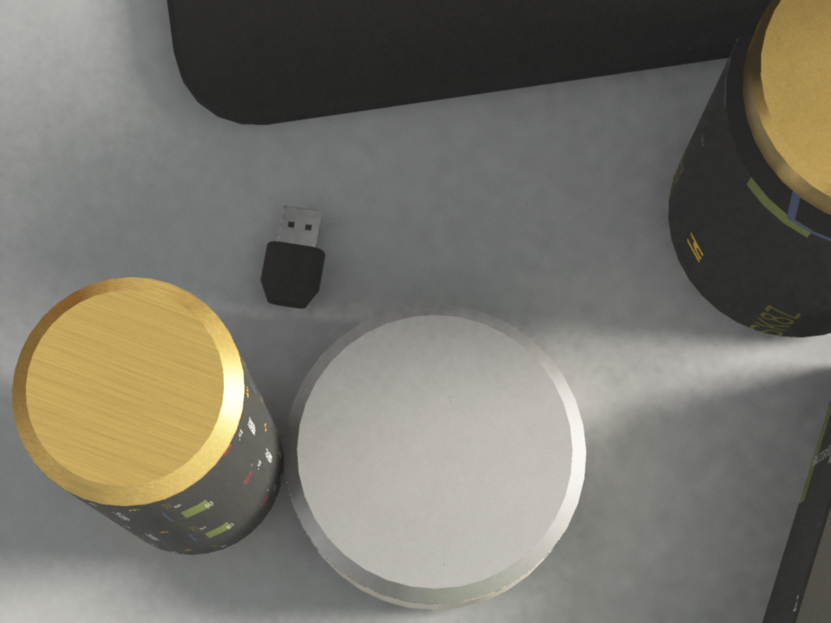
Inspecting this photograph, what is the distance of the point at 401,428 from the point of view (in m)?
0.51

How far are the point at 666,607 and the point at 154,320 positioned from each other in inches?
7.76

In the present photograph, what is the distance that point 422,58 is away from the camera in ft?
1.84

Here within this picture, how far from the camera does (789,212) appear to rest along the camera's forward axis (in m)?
0.44

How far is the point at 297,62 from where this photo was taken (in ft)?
1.83

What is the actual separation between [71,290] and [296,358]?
7.2cm

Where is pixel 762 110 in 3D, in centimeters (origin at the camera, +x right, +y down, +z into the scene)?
(8.2, -4.7, 42.9)

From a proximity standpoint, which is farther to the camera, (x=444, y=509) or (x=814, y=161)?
(x=444, y=509)

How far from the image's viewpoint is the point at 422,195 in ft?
1.84

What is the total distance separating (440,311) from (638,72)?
0.362 feet

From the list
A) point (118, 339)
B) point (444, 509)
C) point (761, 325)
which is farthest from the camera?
point (761, 325)

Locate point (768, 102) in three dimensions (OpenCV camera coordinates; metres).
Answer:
(0.083, -0.049, 0.428)

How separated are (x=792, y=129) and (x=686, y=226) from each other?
0.333 ft

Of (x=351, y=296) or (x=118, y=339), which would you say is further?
(x=351, y=296)

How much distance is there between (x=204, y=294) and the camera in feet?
1.82

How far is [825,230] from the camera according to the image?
1.448 feet

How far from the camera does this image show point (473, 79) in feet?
1.83

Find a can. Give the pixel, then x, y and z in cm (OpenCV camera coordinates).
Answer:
(148, 415), at (-6.0, 2.3, 41.0)
